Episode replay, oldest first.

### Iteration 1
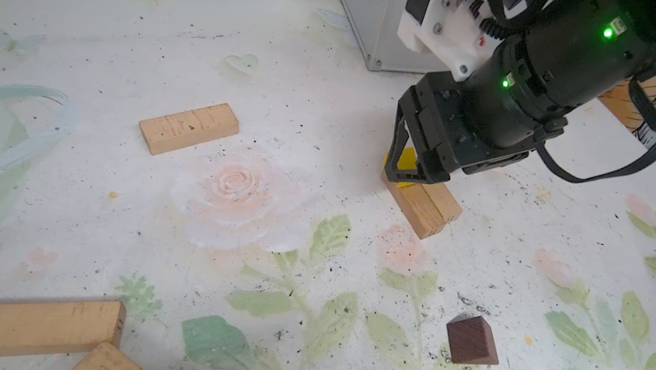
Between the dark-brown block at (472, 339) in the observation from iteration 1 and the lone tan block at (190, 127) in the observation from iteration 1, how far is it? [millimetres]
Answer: Approximately 283 mm.

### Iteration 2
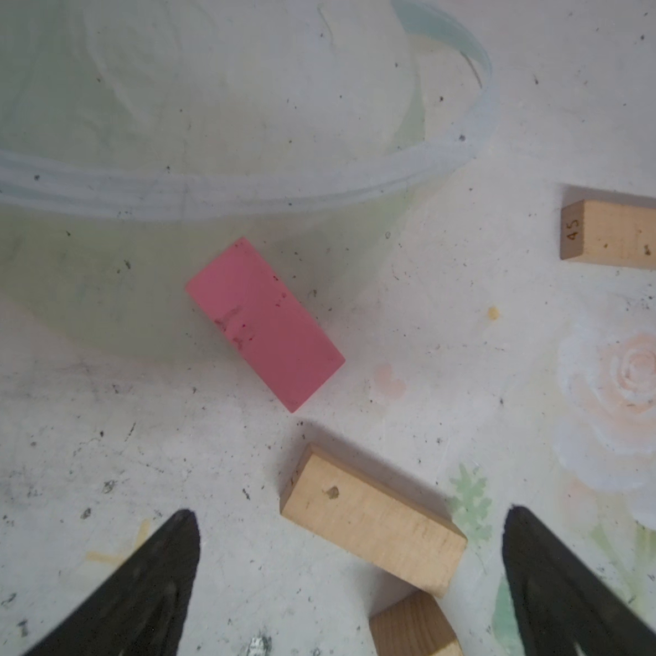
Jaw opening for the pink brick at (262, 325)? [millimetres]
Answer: It measures about 28 mm.

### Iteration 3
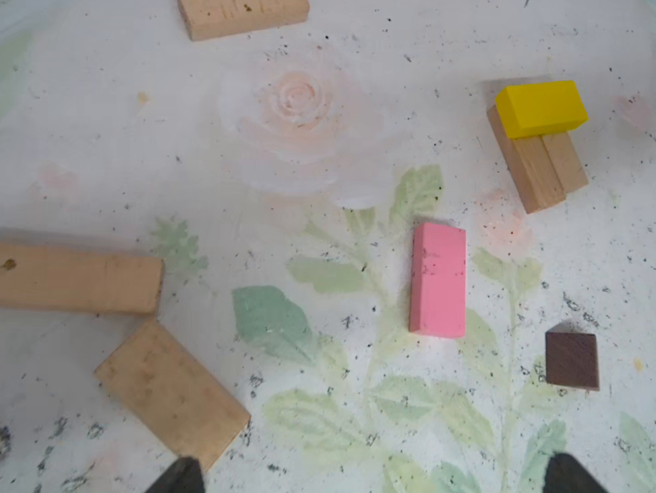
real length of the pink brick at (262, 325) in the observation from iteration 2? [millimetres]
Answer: It's 60 mm long.
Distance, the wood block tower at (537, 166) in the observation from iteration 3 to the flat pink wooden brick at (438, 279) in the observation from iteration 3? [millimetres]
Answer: Close to 111 mm.
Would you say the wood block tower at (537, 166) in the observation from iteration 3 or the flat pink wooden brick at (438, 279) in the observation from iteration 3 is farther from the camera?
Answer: I think the wood block tower.
